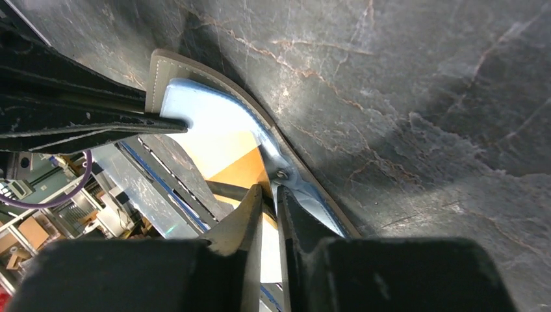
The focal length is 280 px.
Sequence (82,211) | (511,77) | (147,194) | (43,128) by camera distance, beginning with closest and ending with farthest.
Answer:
(511,77), (43,128), (147,194), (82,211)

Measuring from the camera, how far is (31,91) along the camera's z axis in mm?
117

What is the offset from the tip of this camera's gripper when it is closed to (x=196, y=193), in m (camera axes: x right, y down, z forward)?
(-0.077, 0.020, 0.135)

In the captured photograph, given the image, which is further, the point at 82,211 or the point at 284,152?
the point at 82,211

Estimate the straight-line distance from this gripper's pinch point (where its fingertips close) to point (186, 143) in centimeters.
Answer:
7.0

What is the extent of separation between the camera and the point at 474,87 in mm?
65

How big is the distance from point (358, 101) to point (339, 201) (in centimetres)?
5.6

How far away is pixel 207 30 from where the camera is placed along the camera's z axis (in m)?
0.12

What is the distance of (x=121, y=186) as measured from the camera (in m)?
0.69

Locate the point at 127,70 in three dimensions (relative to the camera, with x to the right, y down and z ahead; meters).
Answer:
(-0.107, -0.063, 0.205)

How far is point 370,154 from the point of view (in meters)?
0.10

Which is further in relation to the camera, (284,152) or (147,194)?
(147,194)

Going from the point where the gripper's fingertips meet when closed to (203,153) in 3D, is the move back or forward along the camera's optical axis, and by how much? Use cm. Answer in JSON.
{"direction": "forward", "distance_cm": 2.8}

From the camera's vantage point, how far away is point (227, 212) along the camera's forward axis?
0.840 ft

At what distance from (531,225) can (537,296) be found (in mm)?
31

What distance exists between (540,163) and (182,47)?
0.14 m

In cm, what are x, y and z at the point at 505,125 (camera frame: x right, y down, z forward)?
(5.4, -0.7, 6.5)

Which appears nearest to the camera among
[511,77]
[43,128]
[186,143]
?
[511,77]

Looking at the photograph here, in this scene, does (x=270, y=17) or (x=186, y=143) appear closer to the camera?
(x=270, y=17)

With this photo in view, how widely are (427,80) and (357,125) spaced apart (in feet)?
0.09

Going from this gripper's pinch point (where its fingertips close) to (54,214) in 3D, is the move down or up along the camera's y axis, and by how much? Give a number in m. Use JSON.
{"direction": "down", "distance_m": 0.660}

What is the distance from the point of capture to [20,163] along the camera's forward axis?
0.15 metres

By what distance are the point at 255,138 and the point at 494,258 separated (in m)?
0.11

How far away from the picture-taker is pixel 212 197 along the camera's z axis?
25.6 centimetres

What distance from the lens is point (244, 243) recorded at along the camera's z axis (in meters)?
0.08

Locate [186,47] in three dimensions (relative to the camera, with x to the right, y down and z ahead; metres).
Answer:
(-0.042, -0.053, 0.134)

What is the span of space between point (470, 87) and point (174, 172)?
0.904ft
